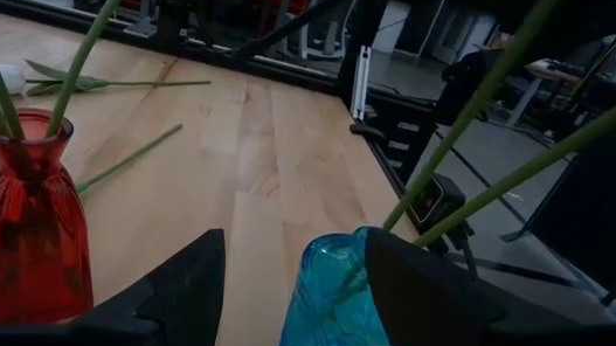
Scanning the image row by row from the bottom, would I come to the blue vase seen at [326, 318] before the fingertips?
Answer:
Yes.
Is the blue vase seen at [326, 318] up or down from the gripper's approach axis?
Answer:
Down.
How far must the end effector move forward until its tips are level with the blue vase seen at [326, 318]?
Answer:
4.6 centimeters.
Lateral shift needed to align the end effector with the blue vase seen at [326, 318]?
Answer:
1.8 centimeters to the right.
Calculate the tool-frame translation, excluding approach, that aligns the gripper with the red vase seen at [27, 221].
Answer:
12.6 centimeters to the left, then 2.5 centimeters down.
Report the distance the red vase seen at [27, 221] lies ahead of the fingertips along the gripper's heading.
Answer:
6.9 centimeters.
